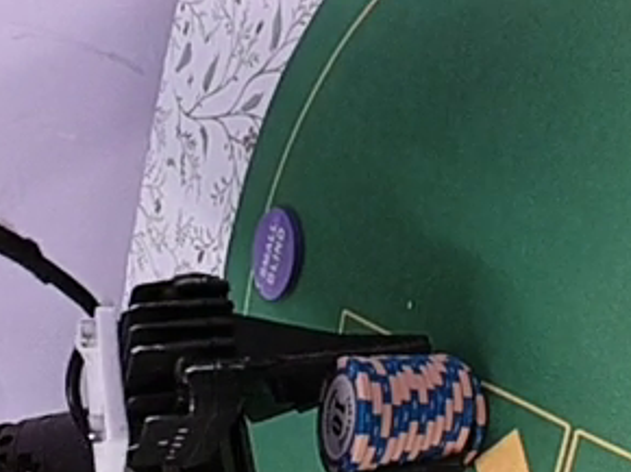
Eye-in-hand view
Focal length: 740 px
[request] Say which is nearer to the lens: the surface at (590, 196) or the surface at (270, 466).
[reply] The surface at (590, 196)
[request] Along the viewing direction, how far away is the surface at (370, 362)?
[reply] Approx. 234 mm
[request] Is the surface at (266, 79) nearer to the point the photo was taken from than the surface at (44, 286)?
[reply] Yes
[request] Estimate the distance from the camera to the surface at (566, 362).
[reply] Approx. 214 mm
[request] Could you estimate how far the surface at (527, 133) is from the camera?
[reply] Approx. 236 mm
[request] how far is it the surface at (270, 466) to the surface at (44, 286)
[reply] Approx. 373 mm
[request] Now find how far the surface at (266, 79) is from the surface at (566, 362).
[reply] Approx. 261 mm
